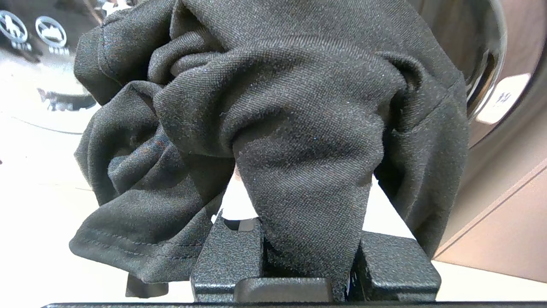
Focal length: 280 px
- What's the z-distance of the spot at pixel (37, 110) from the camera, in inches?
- 26.1 inches
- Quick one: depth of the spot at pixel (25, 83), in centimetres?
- 63.0 centimetres
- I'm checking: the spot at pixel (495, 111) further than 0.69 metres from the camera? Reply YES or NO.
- NO
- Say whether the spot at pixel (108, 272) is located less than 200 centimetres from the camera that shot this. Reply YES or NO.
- YES
